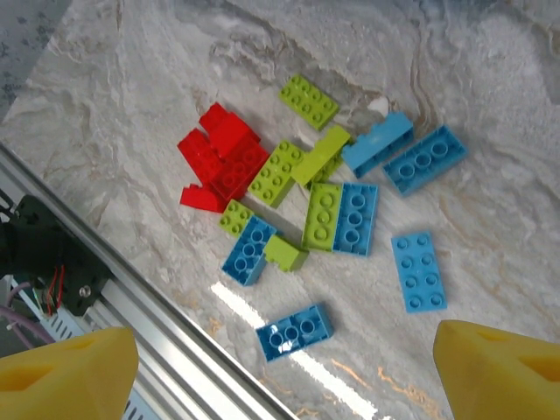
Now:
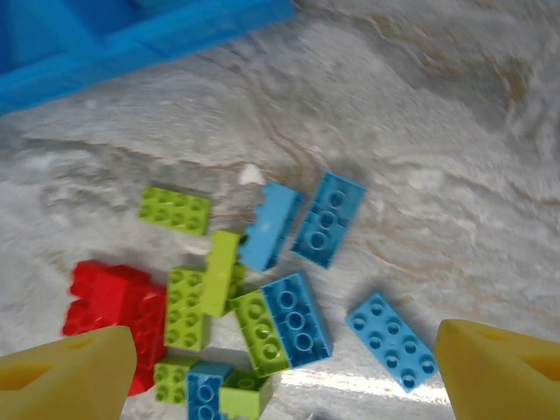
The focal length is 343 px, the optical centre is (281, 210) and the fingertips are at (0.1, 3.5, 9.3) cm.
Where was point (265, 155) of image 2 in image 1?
[400, 96]
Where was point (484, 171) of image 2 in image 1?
out of view
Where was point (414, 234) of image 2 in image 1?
[481, 210]
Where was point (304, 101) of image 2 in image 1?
[454, 71]
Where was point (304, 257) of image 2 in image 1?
[389, 178]
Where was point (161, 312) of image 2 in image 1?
[255, 167]
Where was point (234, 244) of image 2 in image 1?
[345, 140]
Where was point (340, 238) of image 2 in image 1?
[421, 182]
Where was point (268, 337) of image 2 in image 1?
[324, 224]
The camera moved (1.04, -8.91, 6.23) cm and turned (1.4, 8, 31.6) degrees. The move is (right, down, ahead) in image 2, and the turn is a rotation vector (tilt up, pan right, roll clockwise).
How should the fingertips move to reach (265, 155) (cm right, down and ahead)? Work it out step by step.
In image 1: (400, 96)
Lens distortion: small
Corrected for the turn = (400, 96) rotated by (-1.4, -8, -31.6) degrees = (279, 76)
Disparity in y = 76 − 155 = -79 px
Pixels from centre = 76 − 210 = -134 px
Depth = (focal length × move down − pixels from centre × move ahead) / disparity = (343 × (-8.91) − (-134) × 6.23) / (-79) = (-3056.13 − (-834.82)) / (-79) = -2221.31 / (-79) = 28.1 cm
Right of the camera = (x − centre x) × depth / focal length = (265 − 281) × 28.1 / 343 = -1.3 cm
Down from the camera = (y − centre y) × depth / focal length = (155 − 210) × 28.1 / 343 = -4.5 cm
From the fingertips = (right, down, depth) − fingertips = (-1.3, -4.5, 28.1) − (0.1, 3.5, 9.3) = (-1.4, -8.0, 18.8) cm
Between the fingers? no
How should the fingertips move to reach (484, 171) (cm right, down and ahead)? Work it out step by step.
In image 1: out of view, so can't triangulate
Depth by eye ≈ 23.6 cm
Right of the camera = (x − centre x) × depth / focal length = (484 − 281) × 23.6 / 343 = 14.0 cm
Down from the camera = (y − centre y) × depth / focal length = (171 − 210) × 23.6 / 343 = -2.7 cm
From the fingertips = (right, down, depth) − fingertips = (14.0, -2.7, 23.6) − (0.1, 3.5, 9.3) = (13.9, -6.2, 14.3) cm
Between the fingers? no
